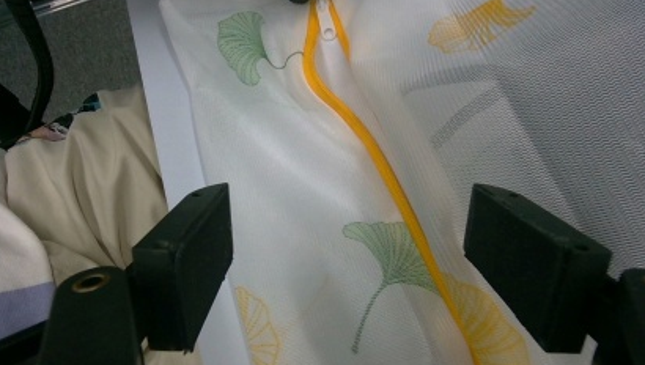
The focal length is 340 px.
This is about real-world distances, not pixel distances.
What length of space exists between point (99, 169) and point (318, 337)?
207 millimetres

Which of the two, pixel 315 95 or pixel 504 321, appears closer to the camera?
pixel 504 321

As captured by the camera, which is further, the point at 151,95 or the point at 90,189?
the point at 90,189

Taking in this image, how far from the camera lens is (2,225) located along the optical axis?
0.214 m

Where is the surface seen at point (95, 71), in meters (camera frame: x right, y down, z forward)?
(-0.627, -0.306, 0.930)

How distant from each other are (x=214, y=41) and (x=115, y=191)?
13.5cm

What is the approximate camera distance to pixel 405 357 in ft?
0.466

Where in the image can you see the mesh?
[301, 191]

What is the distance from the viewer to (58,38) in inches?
38.38

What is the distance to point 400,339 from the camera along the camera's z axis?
5.68 inches

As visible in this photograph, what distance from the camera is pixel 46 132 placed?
0.274m

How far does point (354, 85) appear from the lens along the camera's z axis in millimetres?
182

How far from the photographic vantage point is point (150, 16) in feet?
0.687

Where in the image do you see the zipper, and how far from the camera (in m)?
(379, 170), 0.167 m

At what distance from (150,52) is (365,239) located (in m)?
0.166

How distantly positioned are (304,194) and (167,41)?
128 millimetres

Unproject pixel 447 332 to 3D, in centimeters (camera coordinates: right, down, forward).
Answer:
(5.3, 6.4, 14.4)

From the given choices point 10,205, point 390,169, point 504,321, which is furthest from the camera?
point 10,205

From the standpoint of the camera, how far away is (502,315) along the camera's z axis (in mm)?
134
